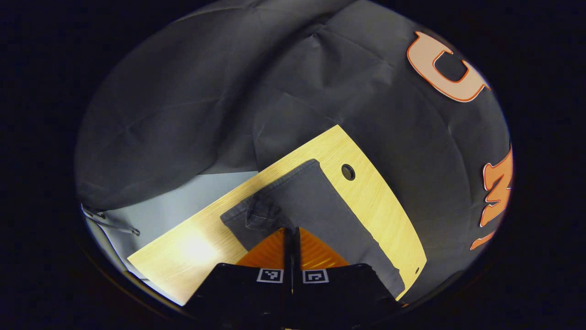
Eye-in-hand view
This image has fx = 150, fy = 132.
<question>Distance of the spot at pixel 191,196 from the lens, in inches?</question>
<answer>31.8 in</answer>
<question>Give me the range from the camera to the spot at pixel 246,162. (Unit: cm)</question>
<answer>92.7 cm</answer>
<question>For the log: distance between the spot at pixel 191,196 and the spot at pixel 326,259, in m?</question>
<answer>1.030 m</answer>
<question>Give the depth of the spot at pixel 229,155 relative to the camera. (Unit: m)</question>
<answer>0.831 m</answer>
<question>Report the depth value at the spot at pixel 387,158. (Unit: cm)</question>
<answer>48.7 cm</answer>
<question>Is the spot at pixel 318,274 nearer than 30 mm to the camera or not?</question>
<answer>No</answer>
